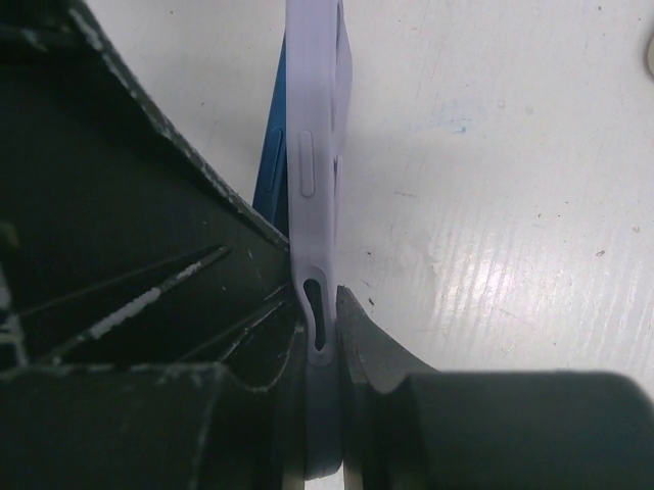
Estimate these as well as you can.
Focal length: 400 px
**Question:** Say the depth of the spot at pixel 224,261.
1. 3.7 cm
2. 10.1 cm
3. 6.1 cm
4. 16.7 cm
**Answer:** 2

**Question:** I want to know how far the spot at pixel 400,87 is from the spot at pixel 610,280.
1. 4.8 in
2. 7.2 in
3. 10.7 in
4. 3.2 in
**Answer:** 1

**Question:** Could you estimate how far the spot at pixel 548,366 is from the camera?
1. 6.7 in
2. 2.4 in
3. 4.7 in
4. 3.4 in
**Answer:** 1

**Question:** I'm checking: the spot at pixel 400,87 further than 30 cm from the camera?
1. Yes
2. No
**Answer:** 2

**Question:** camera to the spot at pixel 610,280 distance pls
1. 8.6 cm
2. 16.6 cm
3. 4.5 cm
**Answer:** 2

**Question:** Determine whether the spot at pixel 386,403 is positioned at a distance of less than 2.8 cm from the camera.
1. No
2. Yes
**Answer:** 1

